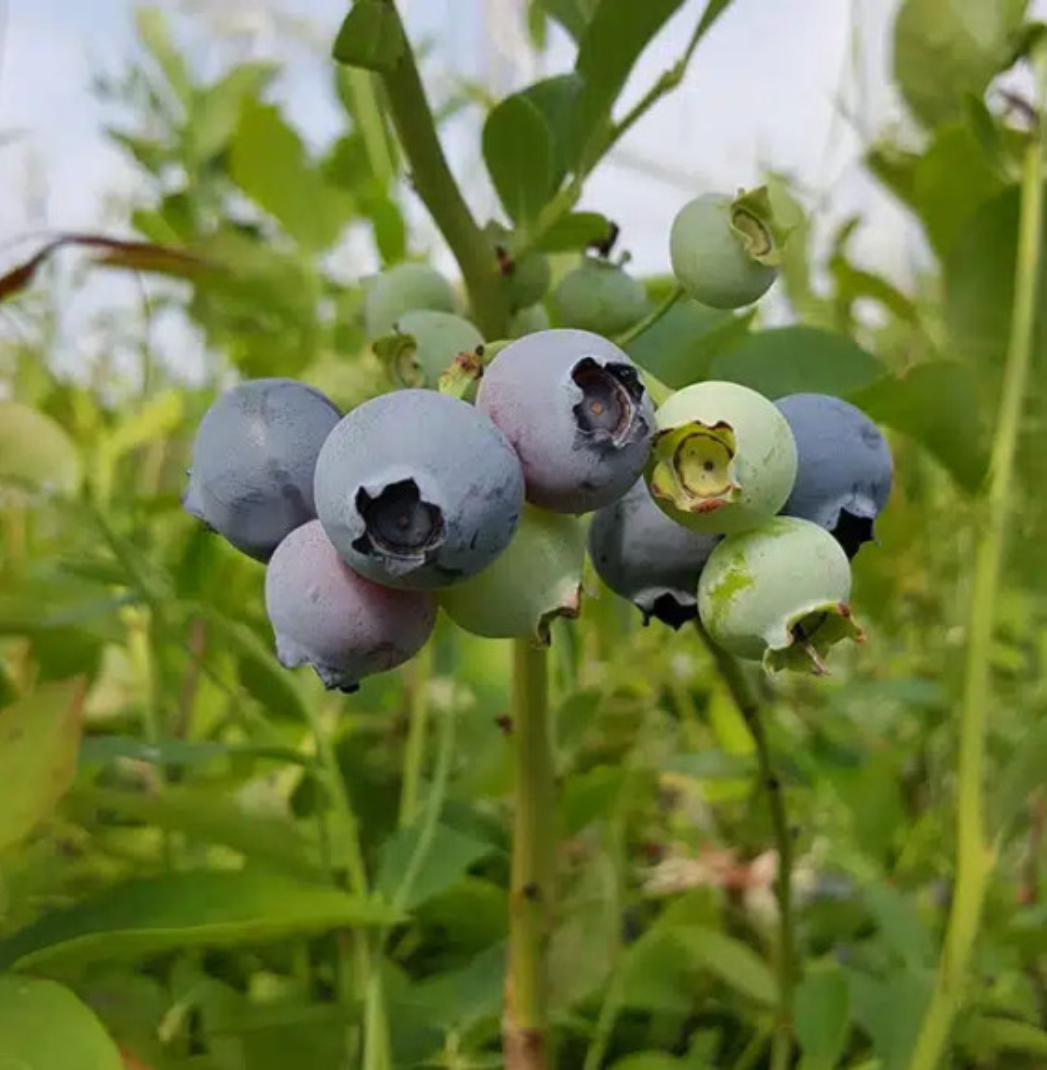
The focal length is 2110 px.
Query: the depth at the ripe blue blueberry at [419, 490] in cm? A rough figure will do. Number only.
Result: 15
Query: Does the unripe green blueberry at [778, 594] measure wider than 2.5cm across? True or false?
Result: false
Query: With the gripper opened to 3.7cm, will the ripe blue blueberry at [419, 490] fit between the fingers? True or false?
Result: true
Query: how long the blueberry cluster in real life
[cm] A rough figure will do. Number only.
Result: 5
